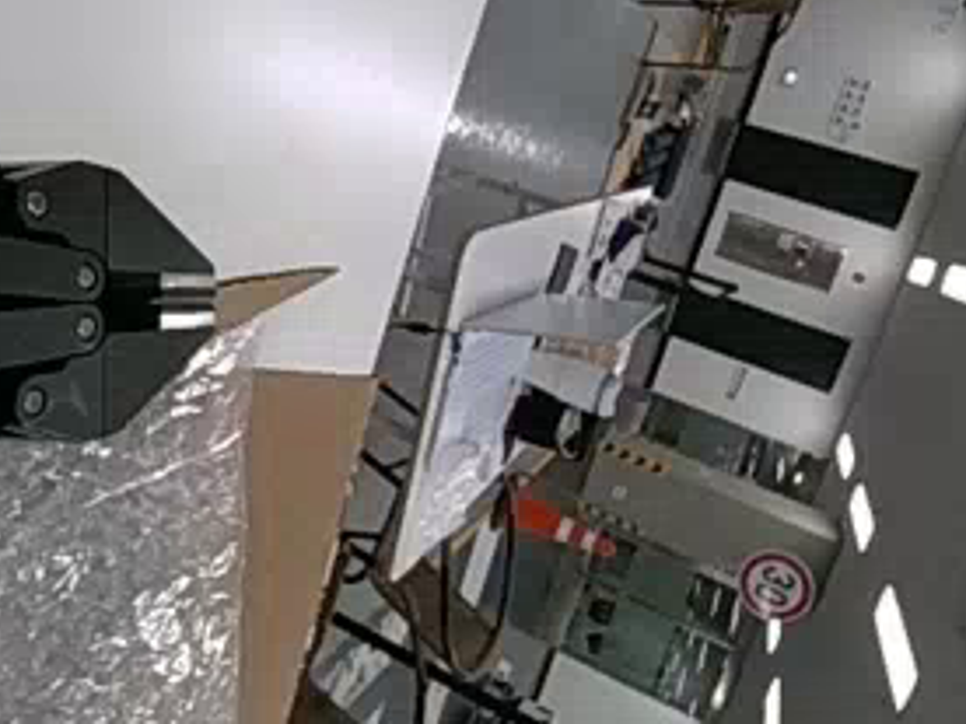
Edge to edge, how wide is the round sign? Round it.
44 centimetres
